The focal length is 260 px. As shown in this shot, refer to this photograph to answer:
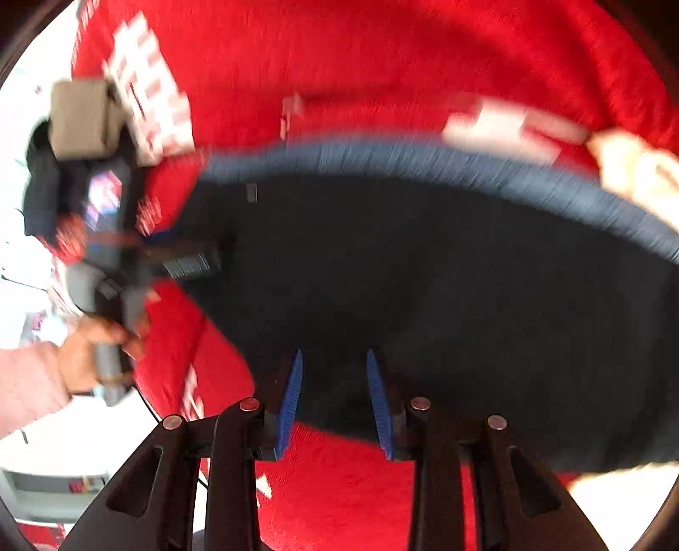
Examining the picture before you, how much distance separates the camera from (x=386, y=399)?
8.2 cm

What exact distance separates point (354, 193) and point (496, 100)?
14.4cm

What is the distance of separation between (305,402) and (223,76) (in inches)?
14.03

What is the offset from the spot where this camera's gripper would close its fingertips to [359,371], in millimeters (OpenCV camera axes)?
(15, 14, 21)

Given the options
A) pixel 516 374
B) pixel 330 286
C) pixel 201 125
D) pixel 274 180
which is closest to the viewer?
pixel 516 374

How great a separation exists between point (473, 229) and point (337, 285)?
3.71 inches

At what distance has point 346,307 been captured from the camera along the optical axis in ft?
0.541

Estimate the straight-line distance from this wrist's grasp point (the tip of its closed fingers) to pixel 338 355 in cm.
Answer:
3.1

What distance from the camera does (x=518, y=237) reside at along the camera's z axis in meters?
0.121

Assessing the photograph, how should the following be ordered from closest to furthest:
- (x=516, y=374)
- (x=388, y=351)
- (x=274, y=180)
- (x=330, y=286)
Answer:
1. (x=516, y=374)
2. (x=388, y=351)
3. (x=330, y=286)
4. (x=274, y=180)

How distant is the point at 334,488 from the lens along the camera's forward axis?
14.2cm

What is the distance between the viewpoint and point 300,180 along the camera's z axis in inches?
8.54

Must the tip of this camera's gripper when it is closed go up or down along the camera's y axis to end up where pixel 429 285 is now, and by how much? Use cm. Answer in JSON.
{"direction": "up", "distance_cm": 3.8}

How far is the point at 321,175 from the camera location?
0.205m

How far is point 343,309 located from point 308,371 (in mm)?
48

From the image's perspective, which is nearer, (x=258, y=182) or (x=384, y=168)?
(x=384, y=168)

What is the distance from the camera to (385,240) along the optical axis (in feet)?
0.535

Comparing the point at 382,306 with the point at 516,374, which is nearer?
the point at 516,374

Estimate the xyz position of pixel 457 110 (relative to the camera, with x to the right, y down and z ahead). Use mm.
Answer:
(105, -151, 164)

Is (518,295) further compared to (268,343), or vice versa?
(268,343)

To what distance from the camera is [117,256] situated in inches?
5.82

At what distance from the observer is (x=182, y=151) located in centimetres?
35.4

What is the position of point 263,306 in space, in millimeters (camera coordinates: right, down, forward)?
(-56, 14, 203)

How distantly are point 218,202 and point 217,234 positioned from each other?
48mm

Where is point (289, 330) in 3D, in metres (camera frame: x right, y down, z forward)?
(-0.031, 0.030, 0.183)

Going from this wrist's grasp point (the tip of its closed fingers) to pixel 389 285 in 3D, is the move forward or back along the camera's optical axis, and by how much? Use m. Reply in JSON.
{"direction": "forward", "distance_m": 0.025}

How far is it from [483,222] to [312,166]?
0.149 m
